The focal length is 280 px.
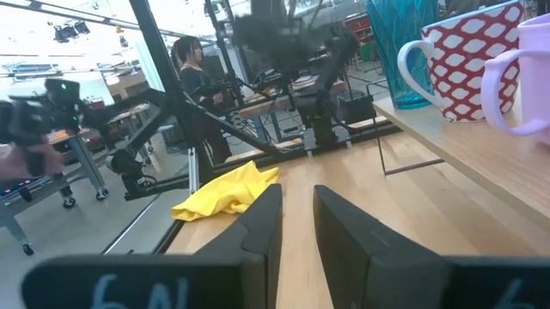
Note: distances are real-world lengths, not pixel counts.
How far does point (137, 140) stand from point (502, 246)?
895mm

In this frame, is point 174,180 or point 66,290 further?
point 174,180

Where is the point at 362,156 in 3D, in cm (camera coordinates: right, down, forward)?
(21.4, 0.7, 68.0)

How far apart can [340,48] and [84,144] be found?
519.7cm

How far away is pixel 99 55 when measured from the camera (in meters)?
4.724

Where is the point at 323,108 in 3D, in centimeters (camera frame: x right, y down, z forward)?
(13.4, -12.3, 76.0)

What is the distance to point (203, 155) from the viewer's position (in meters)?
0.840

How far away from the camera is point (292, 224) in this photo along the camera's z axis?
47.8 cm

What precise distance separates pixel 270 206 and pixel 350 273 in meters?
0.029

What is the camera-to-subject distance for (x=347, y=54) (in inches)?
30.76

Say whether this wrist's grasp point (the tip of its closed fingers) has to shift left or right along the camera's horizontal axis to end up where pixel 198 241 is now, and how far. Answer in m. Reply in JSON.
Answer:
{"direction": "left", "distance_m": 0.152}

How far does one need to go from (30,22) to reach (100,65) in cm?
100.7

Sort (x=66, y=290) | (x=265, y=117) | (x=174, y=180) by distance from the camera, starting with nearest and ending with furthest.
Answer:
(x=66, y=290), (x=174, y=180), (x=265, y=117)

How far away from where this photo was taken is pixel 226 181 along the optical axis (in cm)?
70.3

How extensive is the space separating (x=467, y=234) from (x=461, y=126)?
141 millimetres

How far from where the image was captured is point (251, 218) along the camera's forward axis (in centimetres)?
7.5

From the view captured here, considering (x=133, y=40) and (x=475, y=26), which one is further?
(x=133, y=40)

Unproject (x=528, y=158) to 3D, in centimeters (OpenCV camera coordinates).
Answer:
(18.6, 0.3, 20.3)

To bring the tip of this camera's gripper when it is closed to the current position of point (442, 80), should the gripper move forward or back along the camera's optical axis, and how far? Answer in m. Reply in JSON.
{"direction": "forward", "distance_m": 0.189}

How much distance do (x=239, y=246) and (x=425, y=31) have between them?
0.319 metres

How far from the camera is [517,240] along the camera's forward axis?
1.014 feet

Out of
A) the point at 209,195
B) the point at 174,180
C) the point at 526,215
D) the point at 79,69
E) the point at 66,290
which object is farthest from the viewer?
the point at 79,69

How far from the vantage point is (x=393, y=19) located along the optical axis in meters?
0.386

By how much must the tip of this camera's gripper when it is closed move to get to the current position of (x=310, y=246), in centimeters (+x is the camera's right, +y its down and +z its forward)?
(4.2, 11.7, 29.8)

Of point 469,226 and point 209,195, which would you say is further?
point 209,195

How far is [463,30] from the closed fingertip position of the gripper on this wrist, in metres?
0.266

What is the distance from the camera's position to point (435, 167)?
1.703 feet
